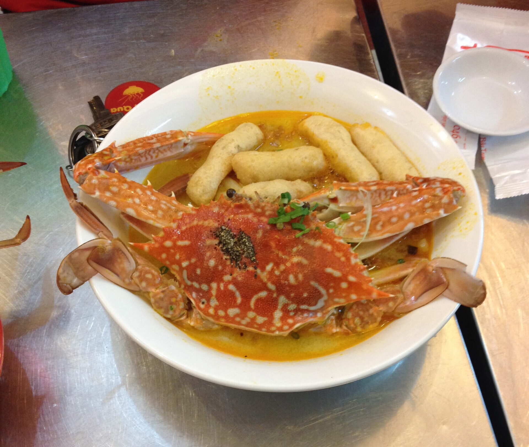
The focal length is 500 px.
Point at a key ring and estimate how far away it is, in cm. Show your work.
Location: (74, 139)
Endpoints: (66, 168), (91, 128)
Apparent size = √((91 - 66)² + (168 - 128)²) = 47 px
True size ≈ 3.3 cm
Distance = focal length · true size / apparent size = 500 · 3.3 / 47 = 35.1 cm
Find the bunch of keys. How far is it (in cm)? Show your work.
Location: (91, 132)
Endpoints: (66, 168), (107, 109)
Apparent size = √((107 - 66)² + (168 - 109)²) = 72 px
True size ≈ 5.3 cm
Distance = focal length · true size / apparent size = 500 · 5.3 / 72 = 36.8 cm
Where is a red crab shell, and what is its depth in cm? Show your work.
Location: (271, 274)
Endpoints: (135, 245), (387, 296)
Apparent size = √((387 - 135)² + (296 - 245)²) = 257 px
True size ≈ 13.8 cm
Distance = focal length · true size / apparent size = 500 · 13.8 / 257 = 26.8 cm
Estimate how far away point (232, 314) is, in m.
0.27
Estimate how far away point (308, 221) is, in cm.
26.9
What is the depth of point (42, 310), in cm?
32.7
